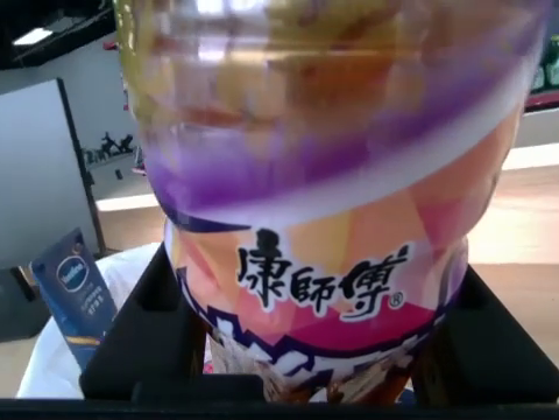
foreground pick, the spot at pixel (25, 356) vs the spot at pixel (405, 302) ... spot at pixel (405, 302)
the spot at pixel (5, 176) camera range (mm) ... 651
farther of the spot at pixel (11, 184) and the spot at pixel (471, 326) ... spot at pixel (11, 184)
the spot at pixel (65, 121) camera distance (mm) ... 573
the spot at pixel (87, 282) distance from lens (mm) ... 372
